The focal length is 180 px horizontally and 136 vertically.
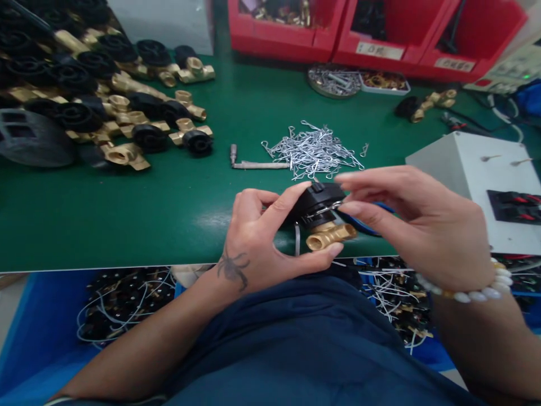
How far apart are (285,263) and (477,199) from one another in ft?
0.779

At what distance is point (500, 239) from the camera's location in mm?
172

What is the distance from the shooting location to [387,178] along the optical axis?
0.112 metres

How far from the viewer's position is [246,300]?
0.215m

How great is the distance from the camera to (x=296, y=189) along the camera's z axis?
0.502 feet

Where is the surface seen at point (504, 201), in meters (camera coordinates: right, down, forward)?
(0.267, -0.003, 0.191)

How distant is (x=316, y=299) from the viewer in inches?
9.33

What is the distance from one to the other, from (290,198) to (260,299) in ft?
0.599

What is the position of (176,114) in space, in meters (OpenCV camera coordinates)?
(-0.114, -0.144, 0.233)

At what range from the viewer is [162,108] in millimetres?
228

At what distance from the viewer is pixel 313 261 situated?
137 mm

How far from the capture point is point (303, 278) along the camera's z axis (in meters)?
0.269

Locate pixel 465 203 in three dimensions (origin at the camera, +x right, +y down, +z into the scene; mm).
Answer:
(112, 1, 97)

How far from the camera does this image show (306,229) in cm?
16.6

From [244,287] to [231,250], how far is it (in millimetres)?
43
